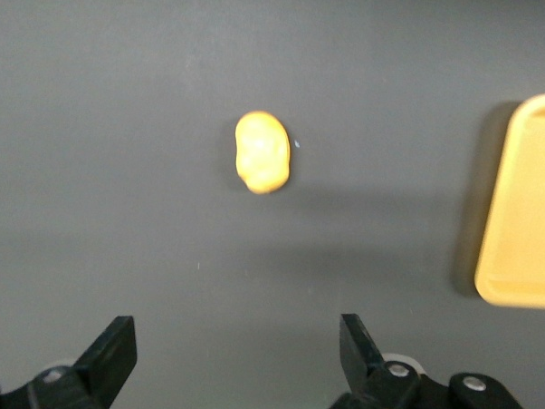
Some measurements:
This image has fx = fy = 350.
Operator: Lateral offset direction of the potato at pixel (x=262, y=153) relative to the TCP: left or right?
Robot: right
Operator: Determine the vertical component, in the gripper camera image, of the potato at pixel (x=262, y=153)'s offset from the gripper's pointing line.
Robot: up by 9.9 centimeters
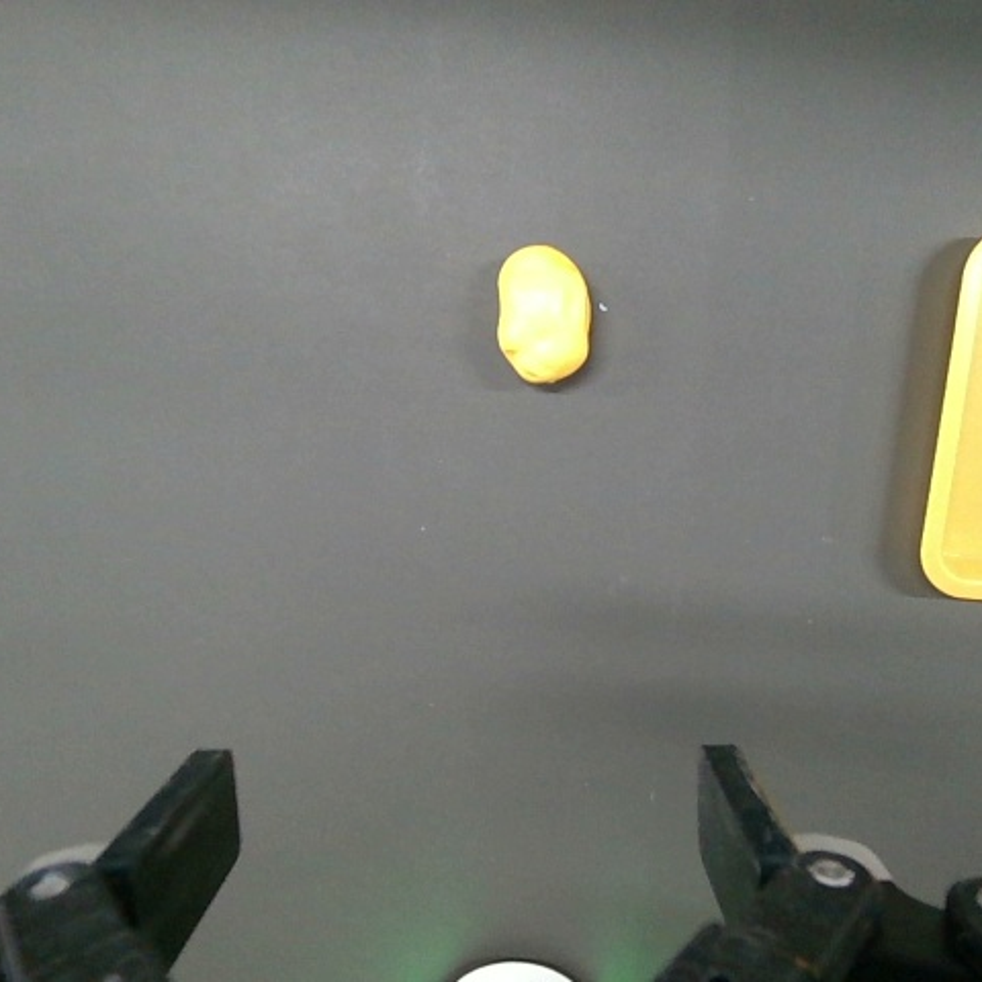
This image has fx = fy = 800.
Operator: Lateral offset direction of the potato at pixel (x=543, y=316) relative to the TCP: left or right?
Robot: right
Operator: Determine the vertical component, in the gripper camera image, of the potato at pixel (x=543, y=316)'s offset from the gripper's pointing line.
Robot: up by 15.3 centimeters
